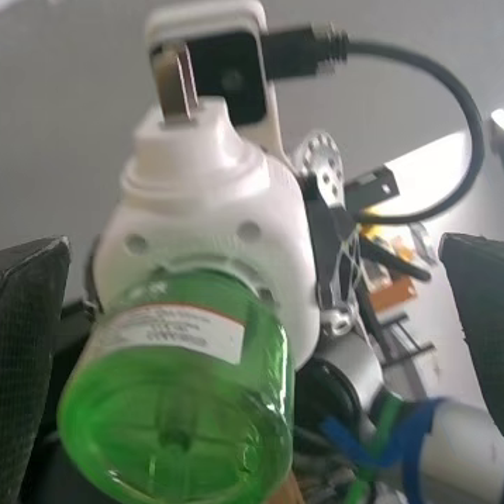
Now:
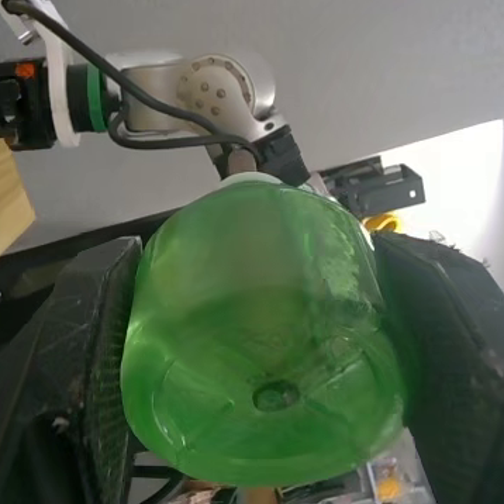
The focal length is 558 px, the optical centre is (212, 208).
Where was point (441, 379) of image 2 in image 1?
on the gripper
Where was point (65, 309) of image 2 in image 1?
on the gripper
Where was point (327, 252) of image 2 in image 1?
moved
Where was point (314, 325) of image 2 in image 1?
moved
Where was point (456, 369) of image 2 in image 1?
on the gripper
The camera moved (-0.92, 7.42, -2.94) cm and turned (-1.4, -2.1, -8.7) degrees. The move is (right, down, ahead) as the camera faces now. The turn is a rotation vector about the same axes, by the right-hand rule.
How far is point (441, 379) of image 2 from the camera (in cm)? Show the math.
Same point in image 1: it moves with the camera, so can't triangulate
Estimated depth: about 7.2 cm
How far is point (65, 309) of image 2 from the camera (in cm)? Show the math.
Same point in image 1: it moves with the camera, so can't triangulate
Estimated depth: about 7.5 cm
